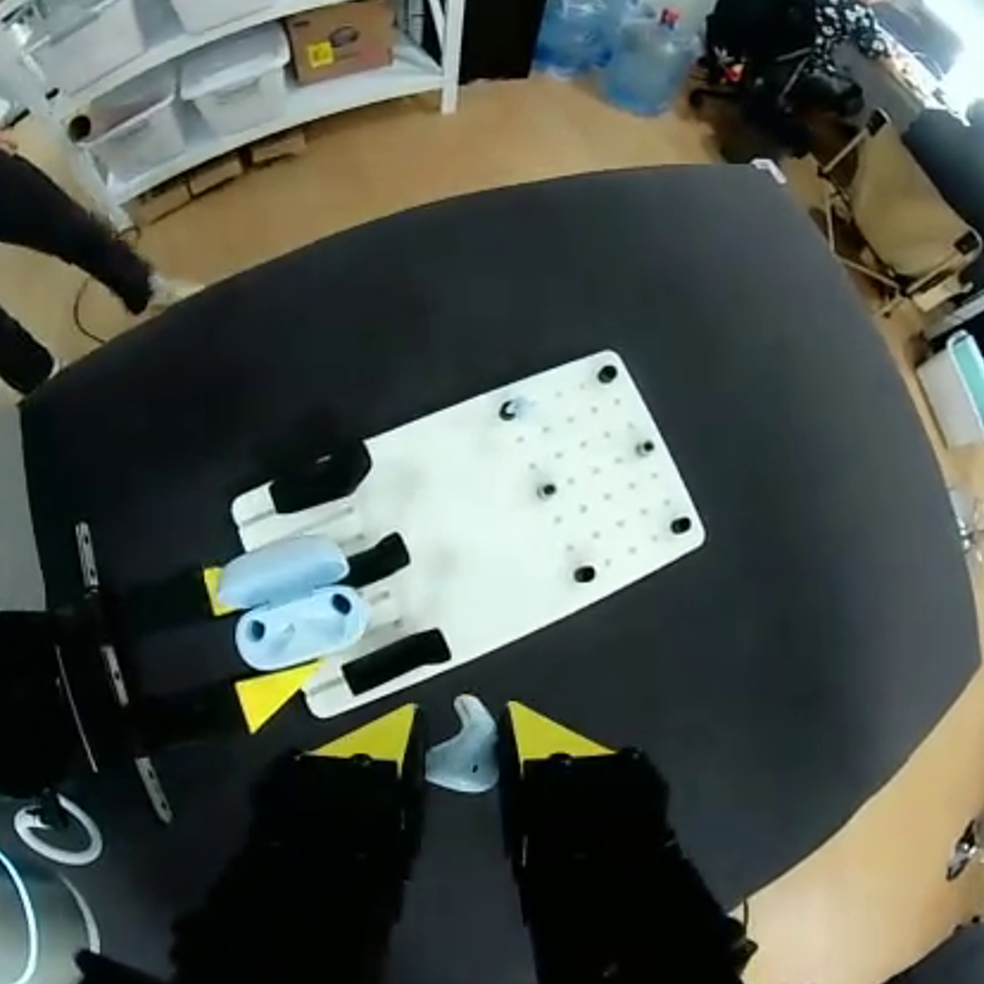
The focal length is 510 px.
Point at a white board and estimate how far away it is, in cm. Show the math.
Location: (457, 478)
Edges: (421, 420), (516, 638)
Apparent span = sqrt((516 - 421)^2 + (638 - 420)^2) = 238 px
True span ≈ 15.7 cm
Distance from the camera = focal length * true span / apparent span = 510 * 15.7 / 238 = 33.6 cm
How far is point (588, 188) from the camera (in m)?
0.382
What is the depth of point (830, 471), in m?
0.366
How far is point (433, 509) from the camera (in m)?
0.324
